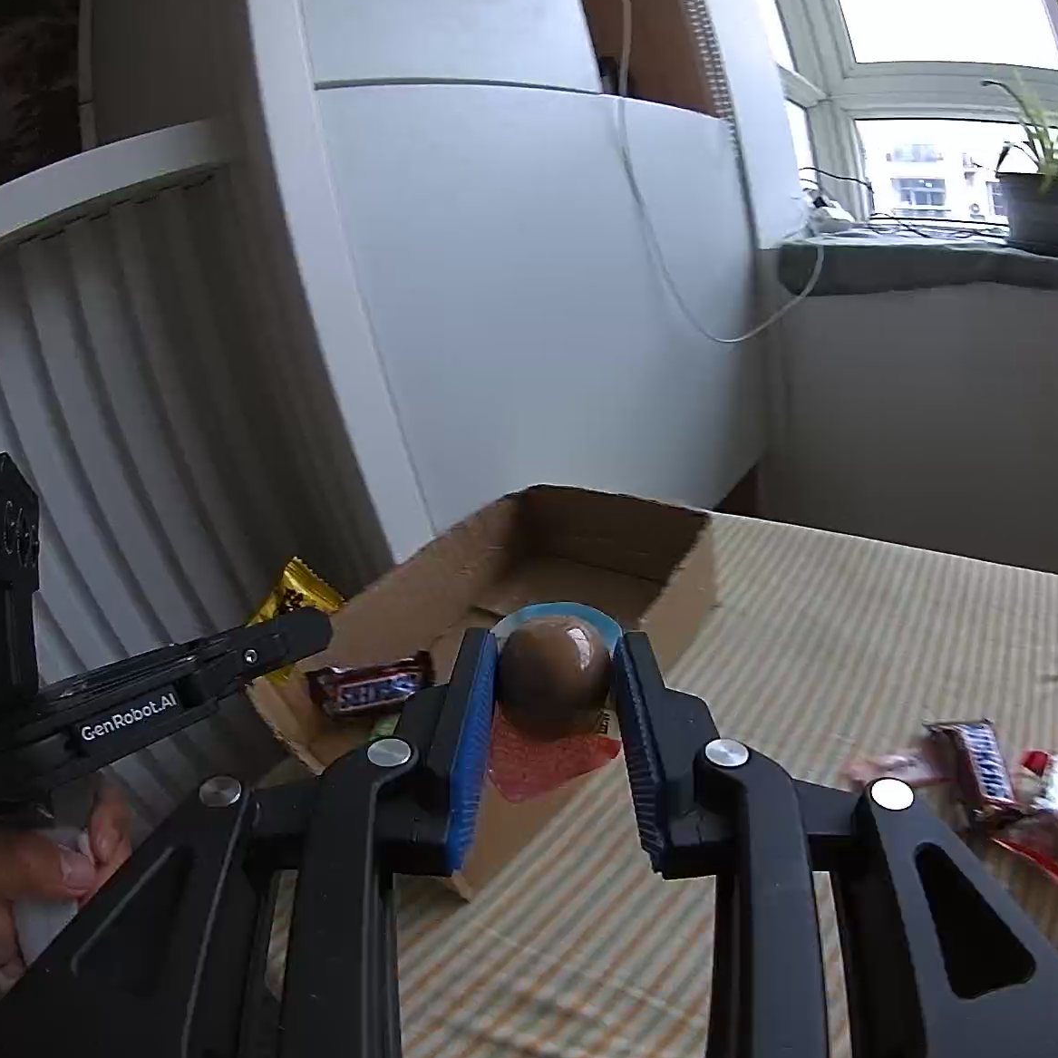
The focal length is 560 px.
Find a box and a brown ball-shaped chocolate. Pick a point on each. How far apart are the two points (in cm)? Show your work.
Box: at (634, 559), depth: about 39.2 cm
Brown ball-shaped chocolate: at (553, 678), depth: about 10.5 cm
Offset across the image: about 6.0 cm
Depth offset = 39.2 - 10.5 = 28.7 cm
Straight-line distance = sqrt(offset across the image^2 + depth offset^2) = sqrt(6.0^2 + 28.7^2) = 29.3 cm
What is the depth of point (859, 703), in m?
0.25
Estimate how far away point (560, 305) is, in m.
0.45
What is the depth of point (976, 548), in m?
0.65
